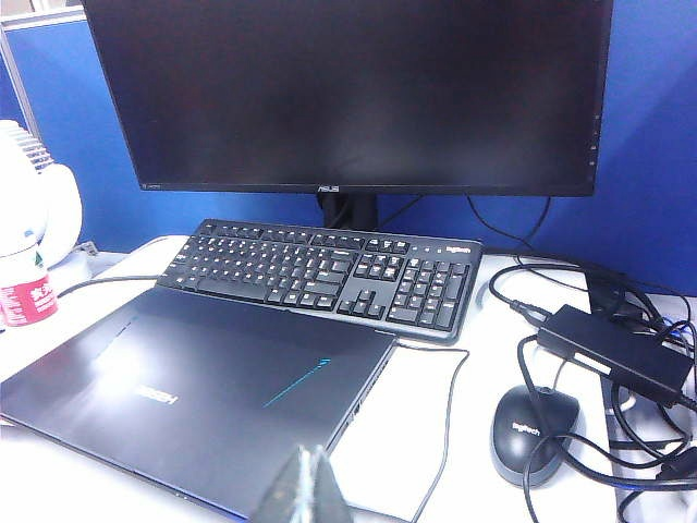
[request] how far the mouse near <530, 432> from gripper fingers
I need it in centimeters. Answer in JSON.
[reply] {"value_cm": 32.8}
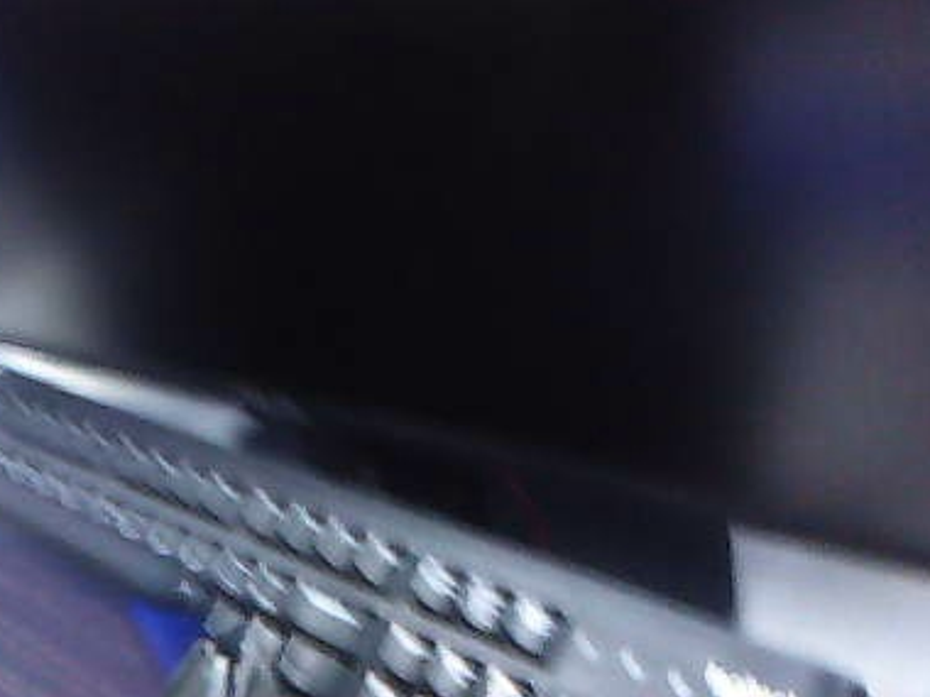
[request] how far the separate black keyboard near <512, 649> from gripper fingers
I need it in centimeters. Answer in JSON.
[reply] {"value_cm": 31.6}
